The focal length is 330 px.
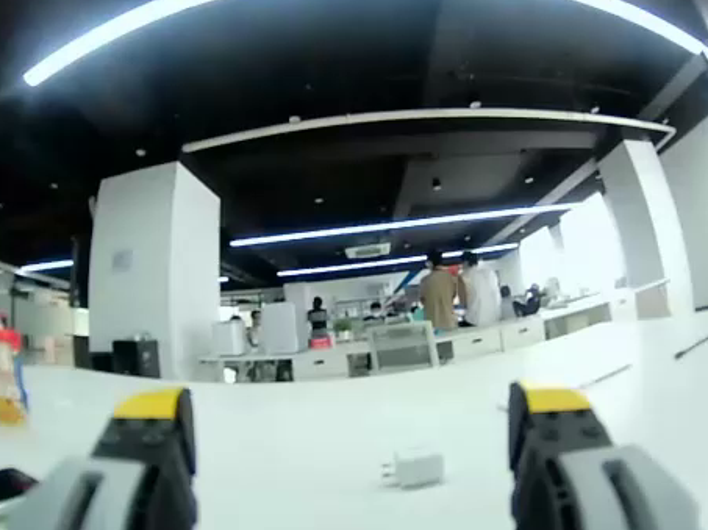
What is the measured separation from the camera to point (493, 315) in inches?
132.68

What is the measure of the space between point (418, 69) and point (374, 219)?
2.866 meters

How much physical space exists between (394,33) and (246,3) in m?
1.142

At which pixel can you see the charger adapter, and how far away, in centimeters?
(416, 466), 28.9 centimeters

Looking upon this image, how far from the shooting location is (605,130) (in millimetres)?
3189

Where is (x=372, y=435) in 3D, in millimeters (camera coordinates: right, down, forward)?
(31, 271, 474)

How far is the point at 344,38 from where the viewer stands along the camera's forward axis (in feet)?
6.784

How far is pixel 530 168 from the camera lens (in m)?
4.233

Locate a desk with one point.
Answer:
[310, 490]

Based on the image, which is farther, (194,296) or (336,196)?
(336,196)

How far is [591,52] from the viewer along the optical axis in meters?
2.076

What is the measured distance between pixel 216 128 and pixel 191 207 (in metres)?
0.831

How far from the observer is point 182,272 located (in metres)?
2.733

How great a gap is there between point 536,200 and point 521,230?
0.649 metres

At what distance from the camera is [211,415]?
63.2 cm

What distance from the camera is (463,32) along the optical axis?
6.734ft

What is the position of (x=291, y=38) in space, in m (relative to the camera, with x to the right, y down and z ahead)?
(-0.460, -1.668, 1.994)

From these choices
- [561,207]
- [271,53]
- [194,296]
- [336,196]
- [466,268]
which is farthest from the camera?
[561,207]

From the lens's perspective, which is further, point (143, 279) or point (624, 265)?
point (624, 265)
